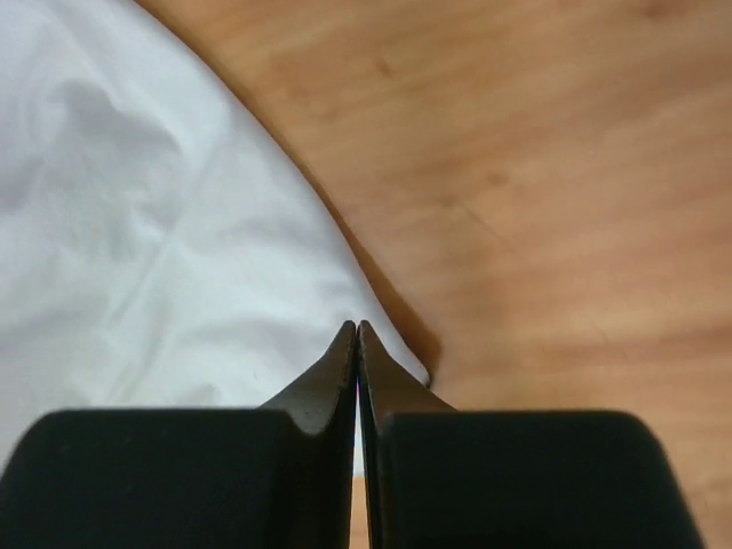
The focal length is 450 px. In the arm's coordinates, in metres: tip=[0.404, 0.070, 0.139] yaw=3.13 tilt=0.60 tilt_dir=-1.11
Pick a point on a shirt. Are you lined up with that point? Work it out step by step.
Shirt: at (137, 229)
Spot straight below the gripper: (420, 242)
Offset right in the image: about -0.199 m
Offset up in the image: about -0.005 m (as if seen from straight overhead; perspective puts the point's pixel above the landing spot)
Image right, in the arm's axes = (cos(yaw), sin(yaw)) = (cos(3.13), sin(3.13)) = (-1.000, 0.012)
Image up, in the arm's axes = (-sin(yaw), cos(yaw)) = (-0.012, -1.000)
Move = offset right * image right + offset up * image up = -0.199 * (-1.000, 0.012) + (-0.005) * (-0.012, -1.000) = (0.199, 0.003) m
New position = tip + move = (0.404, 0.070) + (0.199, 0.003) = (0.603, 0.073) m
Distance to move = sqrt(0.199^2 + 0.003^2) = 0.199 m
Lined up (within 0.02 m)? 0.199 >= 0.02, so no
